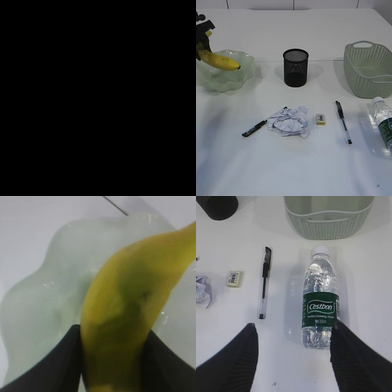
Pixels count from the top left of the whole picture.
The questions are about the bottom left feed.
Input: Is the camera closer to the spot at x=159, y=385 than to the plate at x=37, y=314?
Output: Yep
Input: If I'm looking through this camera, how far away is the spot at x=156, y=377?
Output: 3.2 inches
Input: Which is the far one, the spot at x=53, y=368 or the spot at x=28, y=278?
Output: The spot at x=28, y=278
